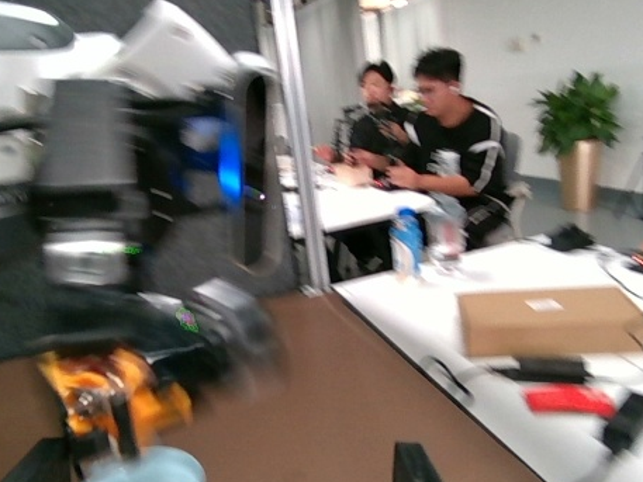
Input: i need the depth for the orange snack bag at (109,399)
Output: 18 centimeters
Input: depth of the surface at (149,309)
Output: 21 centimeters
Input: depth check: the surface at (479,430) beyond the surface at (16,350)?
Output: No
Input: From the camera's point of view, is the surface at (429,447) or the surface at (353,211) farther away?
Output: The surface at (353,211)
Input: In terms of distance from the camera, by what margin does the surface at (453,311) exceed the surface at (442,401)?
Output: 31 centimeters
